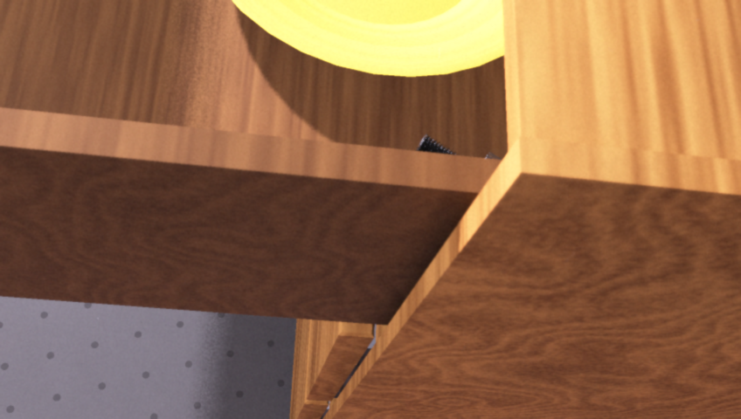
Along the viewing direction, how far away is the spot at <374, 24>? 11.4 inches
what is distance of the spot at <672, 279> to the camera 6.6 inches
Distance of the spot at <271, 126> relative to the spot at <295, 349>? 10.3 inches
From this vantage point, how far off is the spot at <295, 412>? 17.4 inches
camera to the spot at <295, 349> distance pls 19.8 inches
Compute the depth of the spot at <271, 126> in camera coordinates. 10.7 inches
